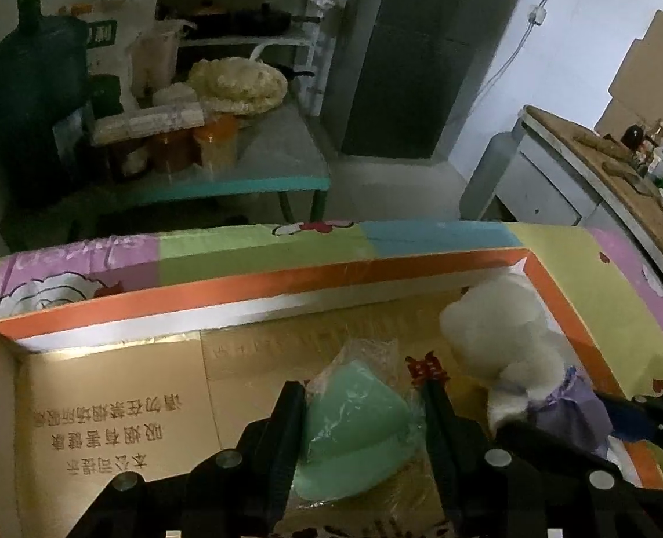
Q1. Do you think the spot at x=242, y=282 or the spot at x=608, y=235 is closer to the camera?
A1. the spot at x=242, y=282

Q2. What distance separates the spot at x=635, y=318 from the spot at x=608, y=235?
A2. 130 mm

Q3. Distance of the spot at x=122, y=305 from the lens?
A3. 134 mm

